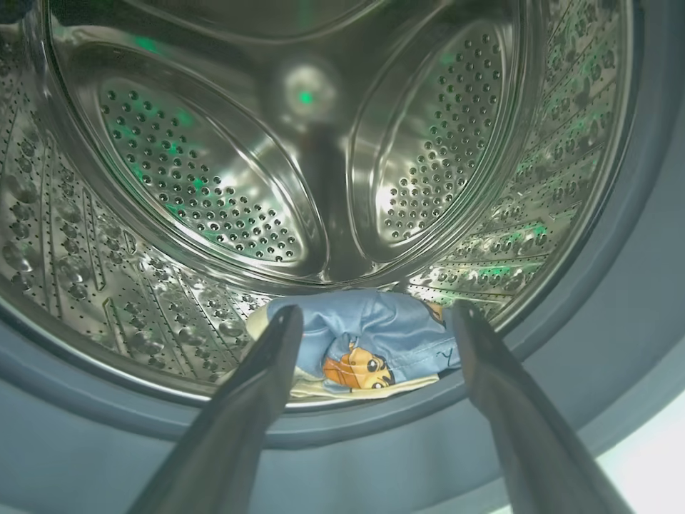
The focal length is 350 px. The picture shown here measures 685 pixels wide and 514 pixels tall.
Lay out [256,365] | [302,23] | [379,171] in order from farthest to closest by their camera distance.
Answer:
[379,171], [302,23], [256,365]

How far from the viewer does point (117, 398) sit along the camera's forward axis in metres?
0.201

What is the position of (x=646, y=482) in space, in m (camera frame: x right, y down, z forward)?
(0.159, 0.118, 0.154)

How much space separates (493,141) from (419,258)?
18.5cm

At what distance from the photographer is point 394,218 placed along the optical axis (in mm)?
490

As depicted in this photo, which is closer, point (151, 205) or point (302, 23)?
point (302, 23)

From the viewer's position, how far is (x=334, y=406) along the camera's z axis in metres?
0.225

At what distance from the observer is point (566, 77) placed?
0.330 meters

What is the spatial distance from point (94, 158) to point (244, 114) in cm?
17.5

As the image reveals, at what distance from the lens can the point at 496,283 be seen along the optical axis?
37.5cm

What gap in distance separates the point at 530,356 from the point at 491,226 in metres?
0.283

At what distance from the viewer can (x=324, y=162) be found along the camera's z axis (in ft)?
1.399

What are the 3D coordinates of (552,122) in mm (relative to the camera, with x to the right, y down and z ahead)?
(224, -145, 355)

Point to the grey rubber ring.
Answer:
[643, 285]

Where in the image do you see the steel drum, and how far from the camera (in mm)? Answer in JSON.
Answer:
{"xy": [216, 179], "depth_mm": 448}

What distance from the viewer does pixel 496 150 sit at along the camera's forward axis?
0.445 metres

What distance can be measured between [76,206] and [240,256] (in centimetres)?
18.0

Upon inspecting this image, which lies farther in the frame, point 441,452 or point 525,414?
point 441,452

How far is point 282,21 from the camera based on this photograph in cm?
35.8
